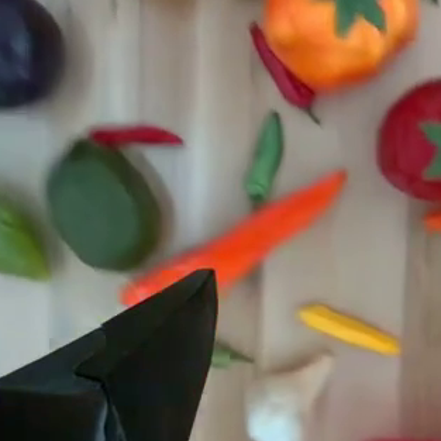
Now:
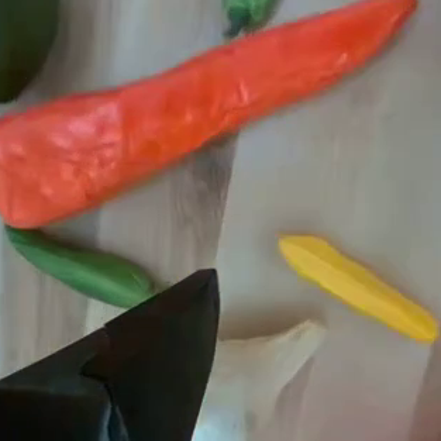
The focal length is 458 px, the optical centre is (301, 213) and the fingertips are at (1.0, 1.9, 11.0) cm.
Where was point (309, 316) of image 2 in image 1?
[322, 351]
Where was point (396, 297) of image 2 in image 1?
[370, 331]
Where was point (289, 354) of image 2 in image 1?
[314, 375]
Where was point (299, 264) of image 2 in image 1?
[311, 322]
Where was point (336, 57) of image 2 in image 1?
[310, 212]
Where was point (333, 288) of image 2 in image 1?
[332, 332]
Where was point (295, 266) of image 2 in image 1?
[309, 323]
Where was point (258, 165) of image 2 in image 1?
[279, 272]
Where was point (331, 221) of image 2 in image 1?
[325, 295]
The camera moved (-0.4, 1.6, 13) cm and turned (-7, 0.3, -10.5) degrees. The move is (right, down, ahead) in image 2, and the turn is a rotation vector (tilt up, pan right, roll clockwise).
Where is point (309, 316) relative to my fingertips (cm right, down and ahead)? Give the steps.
In image 1: (322, 351)
Lens distortion: small, but the parallax is too slight for a reliable depth
Depth by eye ≈ 17.2 cm
Right of the camera = (x - centre x) × depth / focal length = (309 - 301) × 17.2 / 458 = 0.3 cm
Down from the camera = (y - centre y) × depth / focal length = (316 - 213) × 17.2 / 458 = 3.9 cm
From the fingertips = (right, down, depth) - fingertips = (0.3, 3.9, 17.2) - (1.0, 1.9, 11.0) = (-0.7, 2.0, 6.2) cm
Would closing now pinch that exact spot? no
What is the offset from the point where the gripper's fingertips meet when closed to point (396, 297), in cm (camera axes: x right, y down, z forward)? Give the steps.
In image 1: (370, 331)
Lens distortion: small
Corrected for the turn = (370, 331) rotated by (7, -0.3, 10.5) degrees = (349, 283)
Disparity in x = 349 - 396 = -47 px
Pixels from centre = 349 - 301 = 48 px
Depth = (focal length × move right - pixels from centre × move ahead) / disparity = (458 × (-0.4) - 48 × 13) / (-47) = (-183.2 - 624) / (-47) = -807.2 / (-47) = 17.2 cm
Right of the camera = (x - centre x) × depth / focal length = (396 - 301) × 17.2 / 458 = 3.6 cm
Down from the camera = (y - centre y) × depth / focal length = (297 - 213) × 17.2 / 458 = 3.2 cm
From the fingertips = (right, down, depth) - fingertips = (3.6, 3.2, 17.2) - (1.0, 1.9, 11.0) = (2.6, 1.3, 6.2) cm
Would closing now pinch that exact spot? no
